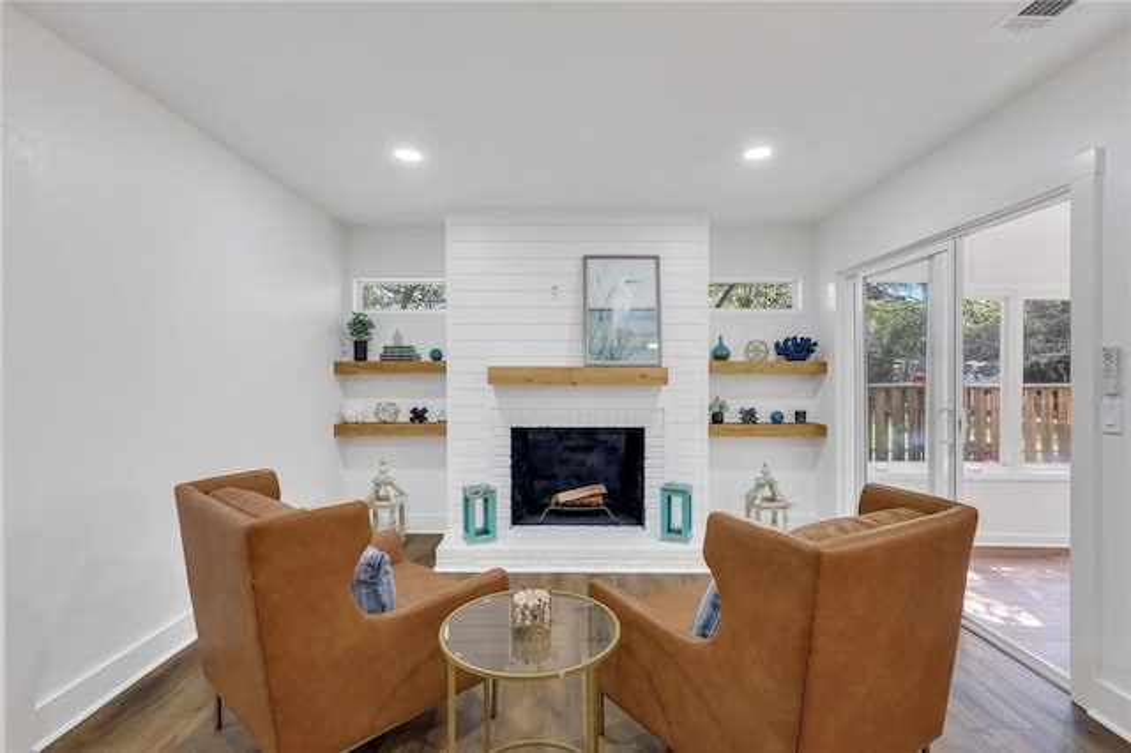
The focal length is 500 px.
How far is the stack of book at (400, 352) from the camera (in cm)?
432.4
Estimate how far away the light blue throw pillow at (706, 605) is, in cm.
155.5
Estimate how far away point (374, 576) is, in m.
1.766
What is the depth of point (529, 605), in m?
1.769
